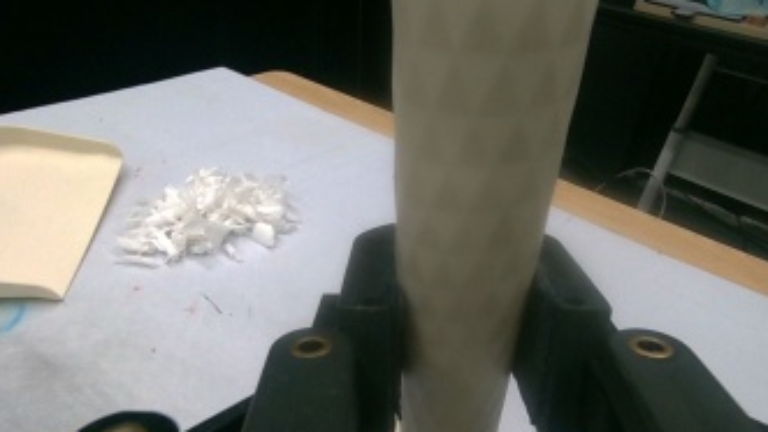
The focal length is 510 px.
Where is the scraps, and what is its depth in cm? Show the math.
Location: (205, 214)
Opposite edges: (128, 225), (288, 199)
Apparent size = sqrt((288 - 128)**2 + (225 - 199)**2) = 162 px
True size ~ 12.3 cm
Depth = focal length * true size / apparent size = 510 * 12.3 / 162 = 38.7 cm
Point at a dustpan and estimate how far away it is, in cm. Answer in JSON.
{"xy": [8, 212], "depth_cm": 37.5}
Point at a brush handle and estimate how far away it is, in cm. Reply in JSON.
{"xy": [479, 207], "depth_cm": 7.1}
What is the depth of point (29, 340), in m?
0.29
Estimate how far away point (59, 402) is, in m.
0.26
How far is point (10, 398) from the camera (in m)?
0.26
